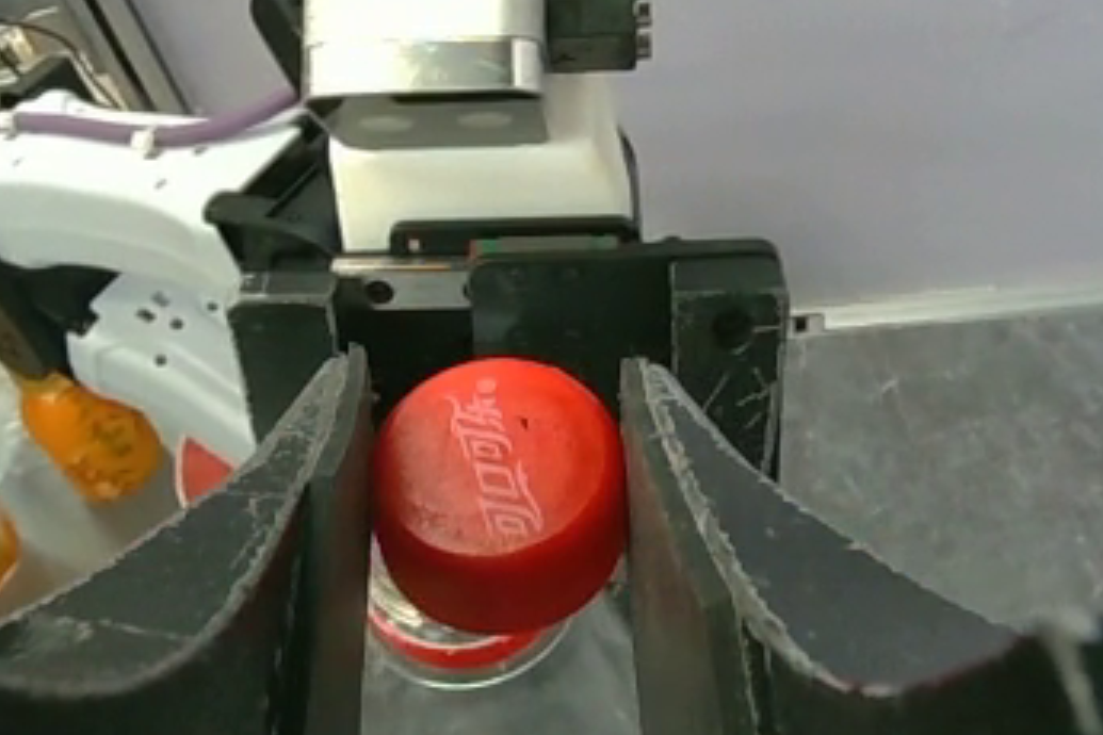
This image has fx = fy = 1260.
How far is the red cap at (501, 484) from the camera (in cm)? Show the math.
True span ≈ 3.1 cm
Edge pixels: (501, 356), (501, 637)
Apparent span = 637 − 356 = 281 px
Distance = focal length × true span / apparent span = 1260 × 3.1 / 281 = 13.9 cm
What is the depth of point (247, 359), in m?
0.24
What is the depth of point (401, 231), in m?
0.26
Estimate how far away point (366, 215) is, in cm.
25.6
